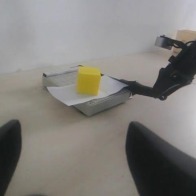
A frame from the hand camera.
For the fingers to line up with the yellow cube at column 89, row 80, the hand should shift 4.4 cm to the right.
Straight-line range from the fingertips to the paper at column 66, row 92: 43.2 cm.
The forward offset of the yellow cube at column 89, row 80 from the gripper's fingertips along the gripper's axis is 40.6 cm.
